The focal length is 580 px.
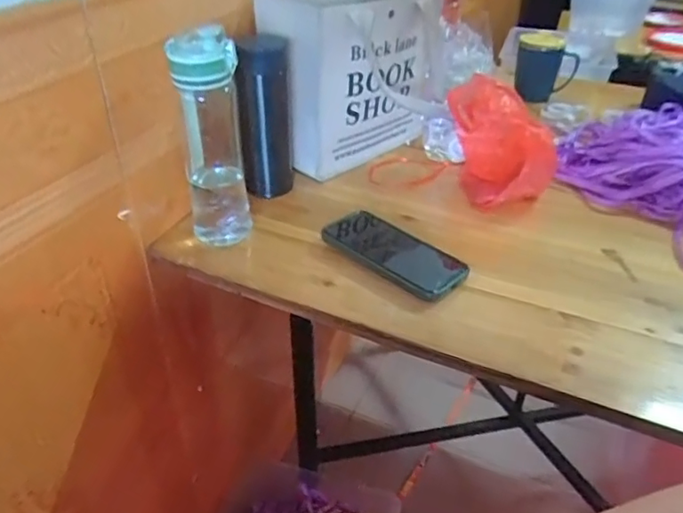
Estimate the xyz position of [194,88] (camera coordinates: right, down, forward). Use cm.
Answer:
(-14.8, -16.9, 58.0)

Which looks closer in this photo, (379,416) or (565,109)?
(565,109)

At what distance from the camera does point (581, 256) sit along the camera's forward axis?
665 mm

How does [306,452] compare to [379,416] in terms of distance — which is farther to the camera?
[379,416]

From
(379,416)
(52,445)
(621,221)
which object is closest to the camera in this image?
(52,445)

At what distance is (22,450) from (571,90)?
1.04 metres

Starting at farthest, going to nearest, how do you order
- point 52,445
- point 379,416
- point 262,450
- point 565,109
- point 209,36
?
point 379,416 → point 262,450 → point 565,109 → point 52,445 → point 209,36

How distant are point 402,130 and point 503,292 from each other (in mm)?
374

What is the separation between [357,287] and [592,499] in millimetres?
767

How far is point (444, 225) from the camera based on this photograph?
28.17 inches

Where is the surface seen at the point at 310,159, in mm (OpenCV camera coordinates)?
(-43, -136, 810)

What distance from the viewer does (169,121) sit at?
676mm

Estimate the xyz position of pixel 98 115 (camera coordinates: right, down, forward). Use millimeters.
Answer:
(-241, -139, 570)

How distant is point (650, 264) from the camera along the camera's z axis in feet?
2.15

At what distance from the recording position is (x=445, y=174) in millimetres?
826

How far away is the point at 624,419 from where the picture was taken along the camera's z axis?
1.594 ft

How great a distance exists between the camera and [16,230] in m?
0.53

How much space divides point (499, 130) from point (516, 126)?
49 millimetres

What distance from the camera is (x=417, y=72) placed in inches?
33.23

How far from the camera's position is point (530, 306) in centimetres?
59.4

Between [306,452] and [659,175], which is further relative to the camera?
[306,452]

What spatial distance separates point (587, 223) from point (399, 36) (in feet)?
1.14

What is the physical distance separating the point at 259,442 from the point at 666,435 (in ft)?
2.62
